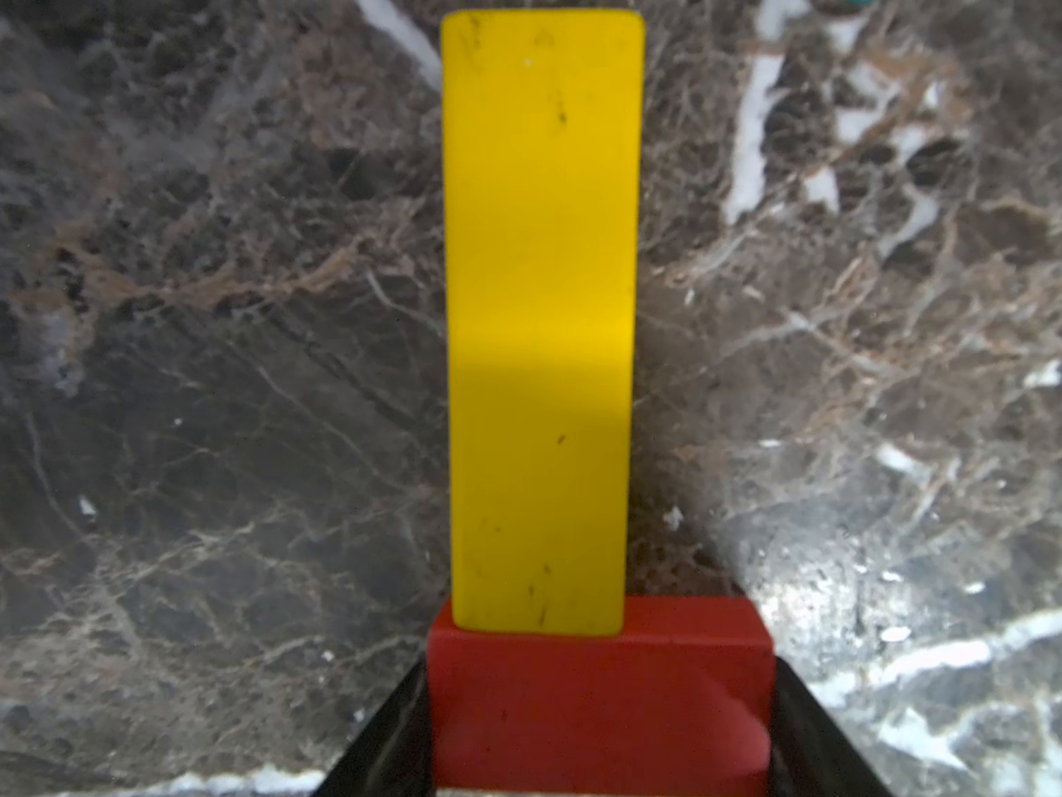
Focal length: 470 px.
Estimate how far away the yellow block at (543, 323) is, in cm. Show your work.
True span ≈ 2.9 cm
Edges: (448, 323), (634, 323)
Span in the image = 634 − 448 = 186 px
Depth = focal length × true span ÷ span in the image = 470 × 2.9 ÷ 186 = 7.3 cm
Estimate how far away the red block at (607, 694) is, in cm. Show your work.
True span ≈ 5.8 cm
Edges: (430, 690), (771, 699)
Span in the image = √((771 − 430)² + (699 − 690)²) = 341 px
Depth = focal length × true span ÷ span in the image = 470 × 5.8 ÷ 341 = 8.0 cm
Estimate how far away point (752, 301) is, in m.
0.09
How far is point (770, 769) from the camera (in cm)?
8.1
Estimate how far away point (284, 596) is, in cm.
9.8
